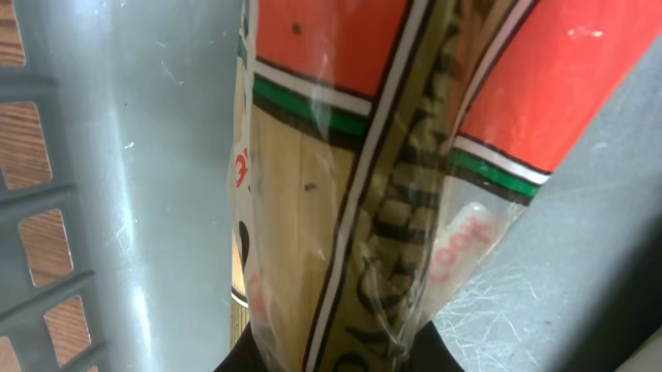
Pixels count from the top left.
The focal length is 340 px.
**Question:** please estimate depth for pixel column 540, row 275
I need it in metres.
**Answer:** 0.102 m

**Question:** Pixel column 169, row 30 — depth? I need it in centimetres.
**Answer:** 10.1 cm

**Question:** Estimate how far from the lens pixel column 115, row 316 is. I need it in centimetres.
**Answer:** 14.3 cm

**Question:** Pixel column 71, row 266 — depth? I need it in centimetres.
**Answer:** 12.5 cm

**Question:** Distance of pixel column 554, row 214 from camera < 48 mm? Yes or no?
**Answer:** no

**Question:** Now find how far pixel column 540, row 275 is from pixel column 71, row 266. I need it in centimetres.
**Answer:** 16.3 cm

